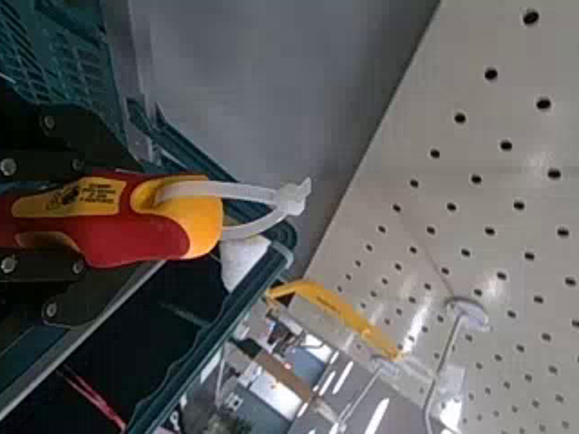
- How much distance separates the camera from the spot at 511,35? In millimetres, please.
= 177
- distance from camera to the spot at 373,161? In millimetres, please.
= 271
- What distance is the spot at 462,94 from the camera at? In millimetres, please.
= 207
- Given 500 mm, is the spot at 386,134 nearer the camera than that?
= yes
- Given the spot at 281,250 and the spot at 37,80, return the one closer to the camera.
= spot at 281,250
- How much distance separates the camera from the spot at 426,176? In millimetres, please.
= 254
